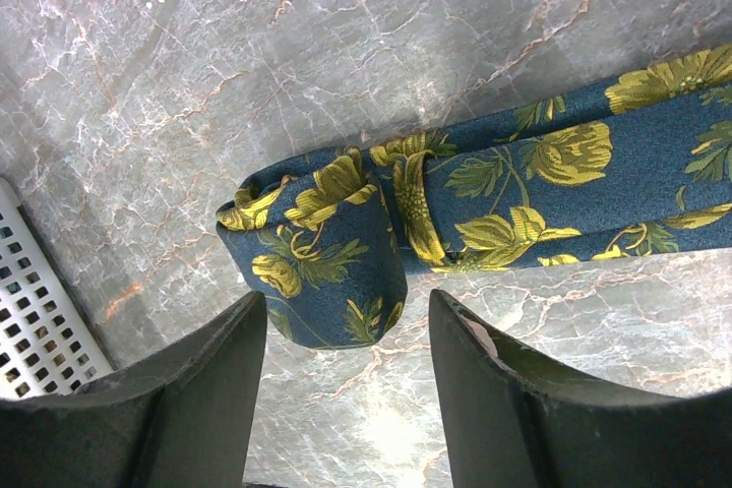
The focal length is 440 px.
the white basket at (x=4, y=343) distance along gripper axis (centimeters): 3.3
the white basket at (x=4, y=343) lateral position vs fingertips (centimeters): 19.2 to the left
